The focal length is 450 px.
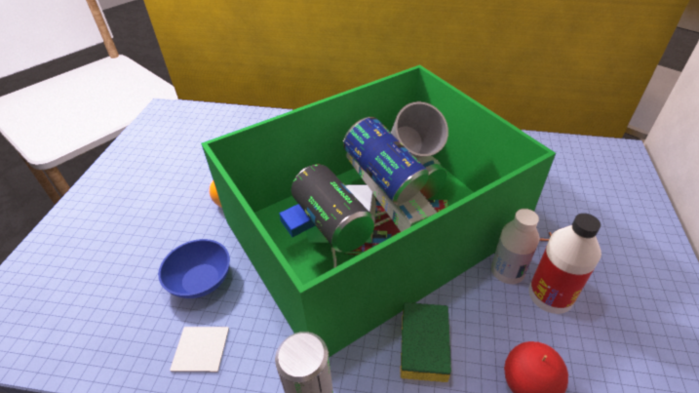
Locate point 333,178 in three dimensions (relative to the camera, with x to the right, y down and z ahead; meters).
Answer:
(-0.021, -0.024, 0.613)

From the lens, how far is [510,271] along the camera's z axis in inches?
25.14

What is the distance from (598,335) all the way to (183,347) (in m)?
0.556

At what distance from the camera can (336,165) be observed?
0.818 meters

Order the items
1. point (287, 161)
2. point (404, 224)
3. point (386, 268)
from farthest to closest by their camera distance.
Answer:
1. point (287, 161)
2. point (404, 224)
3. point (386, 268)

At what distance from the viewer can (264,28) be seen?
986 mm

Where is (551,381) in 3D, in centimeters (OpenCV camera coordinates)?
(22.7, 20.8, 49.5)

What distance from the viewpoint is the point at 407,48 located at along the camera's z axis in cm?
95.4

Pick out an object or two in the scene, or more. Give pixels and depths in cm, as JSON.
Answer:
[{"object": "cup", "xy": [420, 129], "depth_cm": 74.4}, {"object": "tile", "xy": [200, 349], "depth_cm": 60.1}, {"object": "can", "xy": [306, 378], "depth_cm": 43.8}]

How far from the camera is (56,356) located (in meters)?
0.607

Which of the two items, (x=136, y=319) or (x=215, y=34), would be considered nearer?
(x=136, y=319)

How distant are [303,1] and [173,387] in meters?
0.745

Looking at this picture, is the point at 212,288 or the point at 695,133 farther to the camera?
the point at 695,133

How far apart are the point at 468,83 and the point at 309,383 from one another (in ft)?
2.491

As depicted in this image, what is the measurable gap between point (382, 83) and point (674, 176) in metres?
0.554

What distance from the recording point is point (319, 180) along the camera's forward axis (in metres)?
0.604

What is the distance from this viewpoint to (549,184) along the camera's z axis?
806 millimetres

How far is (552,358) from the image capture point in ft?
1.671
